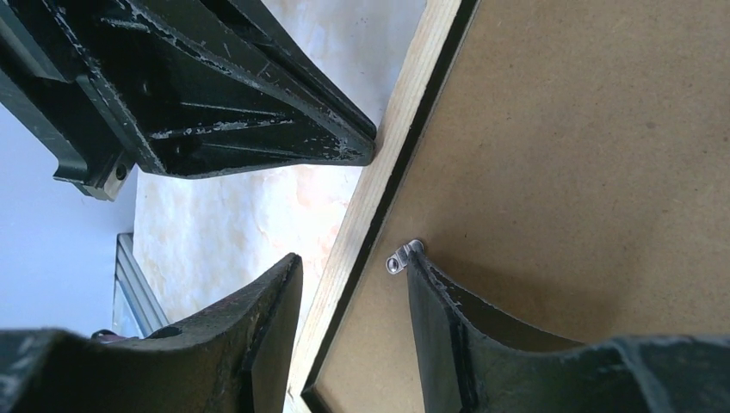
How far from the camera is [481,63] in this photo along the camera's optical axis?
0.127m

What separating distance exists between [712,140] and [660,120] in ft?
0.038

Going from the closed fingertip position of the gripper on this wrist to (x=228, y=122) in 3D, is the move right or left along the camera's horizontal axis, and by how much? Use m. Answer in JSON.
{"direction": "left", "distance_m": 0.043}

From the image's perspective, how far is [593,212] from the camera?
0.348 feet

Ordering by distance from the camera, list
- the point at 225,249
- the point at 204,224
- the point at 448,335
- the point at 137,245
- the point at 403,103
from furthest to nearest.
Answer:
the point at 137,245
the point at 204,224
the point at 225,249
the point at 403,103
the point at 448,335

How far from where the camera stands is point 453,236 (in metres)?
0.139

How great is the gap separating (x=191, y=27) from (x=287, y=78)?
0.032 metres

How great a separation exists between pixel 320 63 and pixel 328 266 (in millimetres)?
109

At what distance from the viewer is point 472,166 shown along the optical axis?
13.2cm

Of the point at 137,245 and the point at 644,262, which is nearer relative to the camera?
the point at 644,262

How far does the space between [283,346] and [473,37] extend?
11.9 cm

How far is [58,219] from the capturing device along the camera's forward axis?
48.0 centimetres

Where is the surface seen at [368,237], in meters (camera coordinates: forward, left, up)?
(0.166, -0.002, -0.012)

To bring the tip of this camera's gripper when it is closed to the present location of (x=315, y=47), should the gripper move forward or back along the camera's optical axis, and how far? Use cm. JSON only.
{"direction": "forward", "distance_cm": 5.5}

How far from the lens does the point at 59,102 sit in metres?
0.104

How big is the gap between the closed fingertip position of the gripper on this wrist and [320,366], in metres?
0.085

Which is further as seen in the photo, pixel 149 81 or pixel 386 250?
pixel 386 250

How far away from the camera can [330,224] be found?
203 millimetres

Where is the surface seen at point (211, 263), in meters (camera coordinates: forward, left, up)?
(0.319, 0.132, -0.047)

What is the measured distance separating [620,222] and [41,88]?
16.1 centimetres

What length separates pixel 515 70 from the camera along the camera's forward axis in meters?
0.119

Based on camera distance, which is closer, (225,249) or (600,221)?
(600,221)

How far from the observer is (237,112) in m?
0.125

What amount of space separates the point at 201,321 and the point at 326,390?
138 millimetres

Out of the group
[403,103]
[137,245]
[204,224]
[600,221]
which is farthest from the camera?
[137,245]

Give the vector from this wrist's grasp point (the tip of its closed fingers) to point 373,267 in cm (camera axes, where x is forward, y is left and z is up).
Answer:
(2.2, -0.8, -0.6)

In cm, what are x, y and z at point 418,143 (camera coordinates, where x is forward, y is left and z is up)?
(14.7, -2.1, 2.6)
